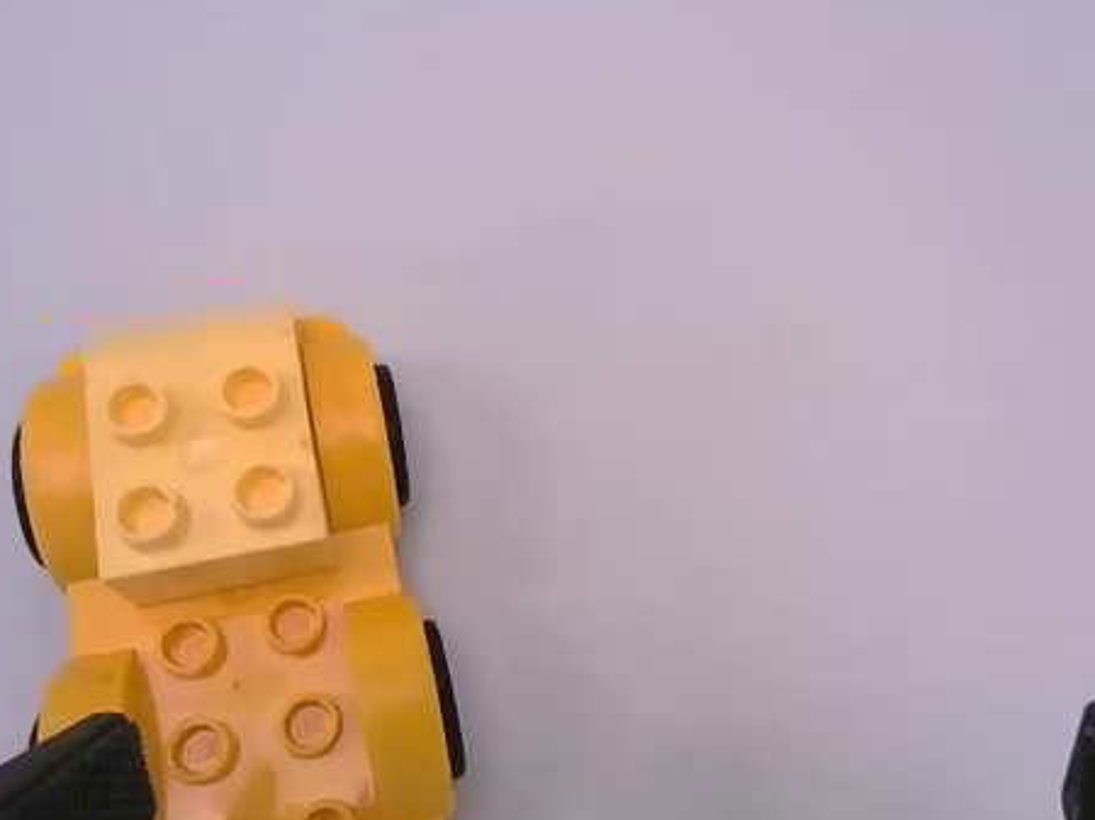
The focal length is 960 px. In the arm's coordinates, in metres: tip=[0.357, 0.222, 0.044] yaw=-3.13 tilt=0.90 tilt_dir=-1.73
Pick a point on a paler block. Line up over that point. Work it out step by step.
Paler block: at (208, 458)
Going straight down, the gripper lands at: (515, 799)
Error right in the image ≈ -0.051 m
Error up in the image ≈ 0.045 m
Image right, in the arm's axes = (cos(yaw), sin(yaw)) = (cos(-3.13), sin(-3.13)) = (-1.000, -0.012)
Image up, in the arm's axes = (-sin(yaw), cos(yaw)) = (0.012, -1.000)
Move = error right × image right + error up × image up = -0.051 × (-1.000, -0.012) + 0.045 × (0.012, -1.000) = (0.052, -0.044) m
Target = tip + move = (0.357, 0.222) + (0.052, -0.044) = (0.409, 0.178) m
Distance to move = √(0.052² + (-0.044)²) = 0.068 m
Lined up before moving (within 0.02 m)? 0.068 ≥ 0.02, so no
